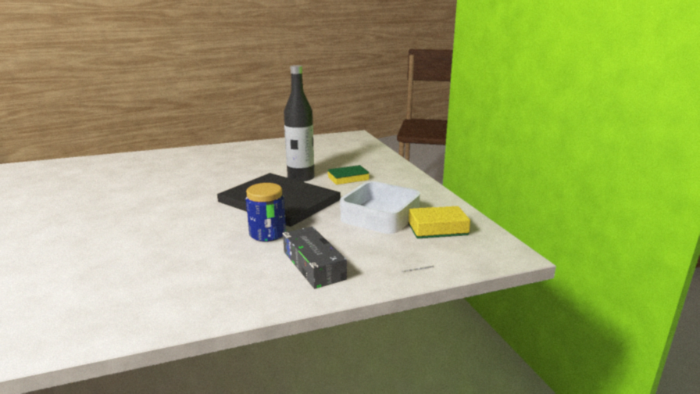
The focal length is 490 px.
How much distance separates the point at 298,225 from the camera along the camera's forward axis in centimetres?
108.3

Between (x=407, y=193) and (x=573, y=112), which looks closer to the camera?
(x=407, y=193)

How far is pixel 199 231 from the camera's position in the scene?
105.9 cm

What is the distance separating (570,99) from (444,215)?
21.90 inches

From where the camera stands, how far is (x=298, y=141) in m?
1.285

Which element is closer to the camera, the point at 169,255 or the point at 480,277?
the point at 480,277

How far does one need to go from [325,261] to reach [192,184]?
0.609 metres

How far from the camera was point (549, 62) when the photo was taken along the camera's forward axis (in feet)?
4.473

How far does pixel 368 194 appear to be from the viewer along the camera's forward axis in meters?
1.200

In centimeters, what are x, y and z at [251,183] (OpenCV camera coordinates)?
(-25.4, -3.5, 125.8)

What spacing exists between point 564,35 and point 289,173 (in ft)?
2.686

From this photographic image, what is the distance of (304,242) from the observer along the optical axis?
918 mm

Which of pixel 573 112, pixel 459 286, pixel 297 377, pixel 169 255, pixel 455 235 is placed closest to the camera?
pixel 459 286

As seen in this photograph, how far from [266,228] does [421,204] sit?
15.60 inches

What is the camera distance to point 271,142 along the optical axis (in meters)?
1.670

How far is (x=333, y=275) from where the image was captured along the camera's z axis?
861mm

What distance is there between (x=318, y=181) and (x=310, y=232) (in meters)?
0.390

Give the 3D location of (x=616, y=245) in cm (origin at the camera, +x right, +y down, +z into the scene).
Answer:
(66.6, 12.0, 122.4)

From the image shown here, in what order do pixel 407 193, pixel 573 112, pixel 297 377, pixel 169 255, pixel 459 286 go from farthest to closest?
pixel 297 377 > pixel 573 112 > pixel 407 193 > pixel 169 255 > pixel 459 286

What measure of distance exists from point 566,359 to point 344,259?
95.6 centimetres

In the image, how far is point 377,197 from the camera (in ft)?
3.943

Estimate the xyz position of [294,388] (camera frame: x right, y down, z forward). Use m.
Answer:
(-0.175, 0.603, 1.540)

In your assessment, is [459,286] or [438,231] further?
[438,231]
